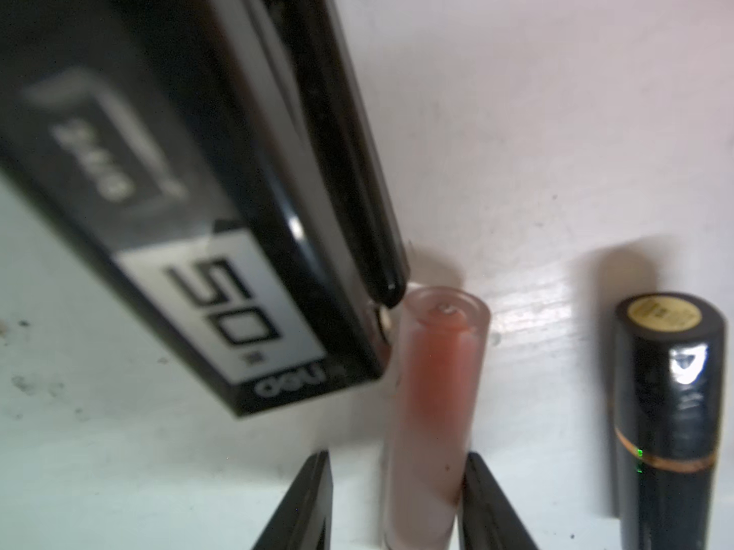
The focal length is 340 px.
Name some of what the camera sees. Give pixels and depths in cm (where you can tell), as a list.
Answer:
- black stapler (190, 214)
- pink lip gloss tube (430, 399)
- round black lipstick (667, 440): 6.7 cm

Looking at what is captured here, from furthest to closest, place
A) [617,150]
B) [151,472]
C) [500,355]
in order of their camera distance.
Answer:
1. [151,472]
2. [500,355]
3. [617,150]

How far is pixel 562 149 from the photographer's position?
0.06 metres

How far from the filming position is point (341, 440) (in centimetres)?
9.4

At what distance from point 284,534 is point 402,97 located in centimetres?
8.1

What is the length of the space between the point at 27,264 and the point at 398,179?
81 millimetres

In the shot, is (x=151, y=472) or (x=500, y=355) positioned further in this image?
(x=151, y=472)

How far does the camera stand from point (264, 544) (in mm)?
66

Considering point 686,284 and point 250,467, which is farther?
point 250,467

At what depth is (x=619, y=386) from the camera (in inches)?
2.79

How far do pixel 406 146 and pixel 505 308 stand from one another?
0.04 m

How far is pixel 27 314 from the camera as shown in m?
0.09

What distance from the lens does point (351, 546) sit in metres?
0.11

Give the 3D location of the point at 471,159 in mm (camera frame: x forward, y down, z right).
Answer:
(65, -21, 21)

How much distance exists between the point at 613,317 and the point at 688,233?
23mm

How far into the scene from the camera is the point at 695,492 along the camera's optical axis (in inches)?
2.80

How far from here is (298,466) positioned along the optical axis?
0.10 meters

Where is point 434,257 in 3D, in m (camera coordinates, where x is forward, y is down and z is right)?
(0.073, -0.004, 0.015)
